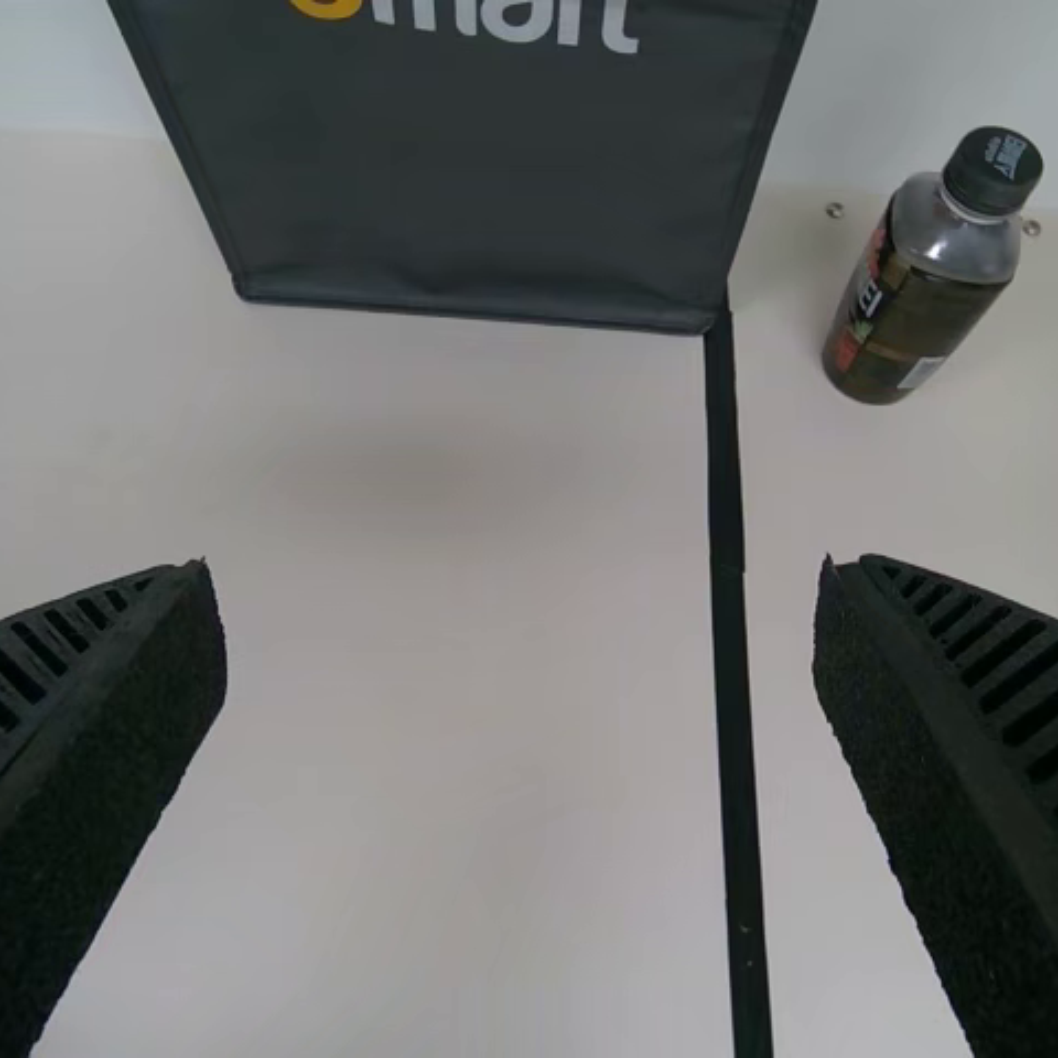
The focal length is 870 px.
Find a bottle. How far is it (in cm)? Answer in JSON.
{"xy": [926, 274], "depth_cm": 43.1}
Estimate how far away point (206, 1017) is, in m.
0.367
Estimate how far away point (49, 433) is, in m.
0.482
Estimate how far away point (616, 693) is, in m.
0.440
